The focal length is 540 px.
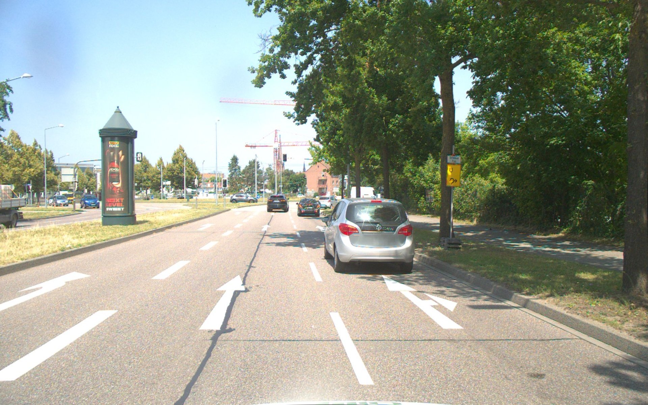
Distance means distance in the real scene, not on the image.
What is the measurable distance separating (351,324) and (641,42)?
5.76m

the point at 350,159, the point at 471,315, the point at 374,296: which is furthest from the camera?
the point at 350,159

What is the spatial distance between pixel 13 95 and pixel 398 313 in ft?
129

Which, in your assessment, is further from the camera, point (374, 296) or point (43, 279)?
point (43, 279)

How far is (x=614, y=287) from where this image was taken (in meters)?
8.82

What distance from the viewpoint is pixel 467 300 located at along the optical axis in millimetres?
8708

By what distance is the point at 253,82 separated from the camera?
19.7 metres

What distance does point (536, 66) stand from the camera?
39.4 feet

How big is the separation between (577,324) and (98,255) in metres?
11.7

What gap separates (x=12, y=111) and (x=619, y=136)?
36341mm

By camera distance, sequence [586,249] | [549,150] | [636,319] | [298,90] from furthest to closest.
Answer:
[549,150] → [298,90] → [586,249] → [636,319]

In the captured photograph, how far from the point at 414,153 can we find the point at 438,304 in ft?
57.5

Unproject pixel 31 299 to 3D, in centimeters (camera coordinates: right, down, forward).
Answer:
(-442, 143, 810)

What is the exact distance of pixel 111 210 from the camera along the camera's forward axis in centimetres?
2541

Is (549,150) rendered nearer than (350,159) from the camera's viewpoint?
Yes

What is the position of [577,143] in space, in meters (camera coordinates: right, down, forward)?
(8.60, -1.85, 18.84)

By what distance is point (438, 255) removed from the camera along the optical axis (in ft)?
45.3

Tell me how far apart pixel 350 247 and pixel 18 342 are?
6.32m

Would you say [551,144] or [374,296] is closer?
[374,296]

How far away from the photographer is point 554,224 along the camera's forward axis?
20.7 m

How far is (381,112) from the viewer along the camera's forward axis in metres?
24.2

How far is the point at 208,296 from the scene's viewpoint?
864 centimetres

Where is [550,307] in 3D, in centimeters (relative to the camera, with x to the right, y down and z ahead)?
(310, 144, 764)
